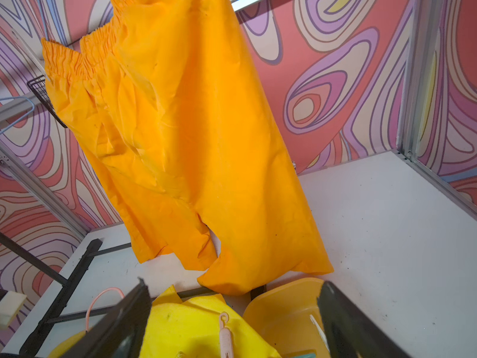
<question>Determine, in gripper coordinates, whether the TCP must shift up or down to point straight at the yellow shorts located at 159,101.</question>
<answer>Up.</answer>
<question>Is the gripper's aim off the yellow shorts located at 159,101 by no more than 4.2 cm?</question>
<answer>No.</answer>
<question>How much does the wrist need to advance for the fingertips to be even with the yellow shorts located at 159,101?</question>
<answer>Around 14.6 cm.</answer>
